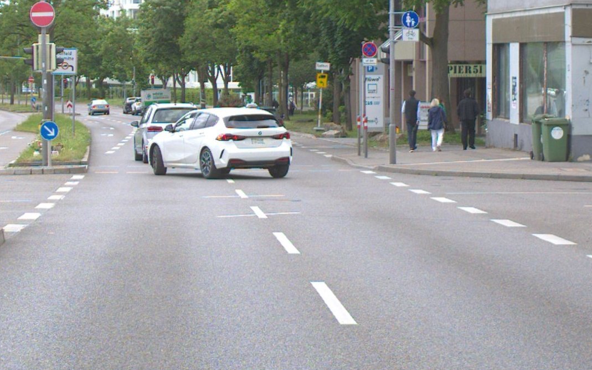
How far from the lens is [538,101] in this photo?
165ft

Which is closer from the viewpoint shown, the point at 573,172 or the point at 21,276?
the point at 21,276

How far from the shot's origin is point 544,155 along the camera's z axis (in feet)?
153

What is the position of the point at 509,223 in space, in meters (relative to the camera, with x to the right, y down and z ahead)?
(2.76, 0.49, 24.74)

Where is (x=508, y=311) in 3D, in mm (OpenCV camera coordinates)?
(1580, 937, 14265)

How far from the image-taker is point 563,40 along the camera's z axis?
153ft

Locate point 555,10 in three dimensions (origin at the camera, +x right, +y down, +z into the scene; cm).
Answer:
(649, -435, 4774)

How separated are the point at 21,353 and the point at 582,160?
33350mm

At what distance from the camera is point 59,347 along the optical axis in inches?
466

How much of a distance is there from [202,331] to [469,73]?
62.8 meters

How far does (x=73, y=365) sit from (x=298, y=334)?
79.6 inches

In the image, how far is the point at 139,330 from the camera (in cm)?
1273

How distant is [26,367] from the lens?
10.9 m

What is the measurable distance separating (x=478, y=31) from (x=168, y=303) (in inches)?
2414

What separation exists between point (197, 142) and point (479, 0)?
22790mm

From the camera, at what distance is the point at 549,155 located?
4503 centimetres

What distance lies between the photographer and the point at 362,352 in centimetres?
1176

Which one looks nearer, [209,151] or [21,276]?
[21,276]

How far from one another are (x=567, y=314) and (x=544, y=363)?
8.66ft

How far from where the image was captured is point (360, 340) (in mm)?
12467
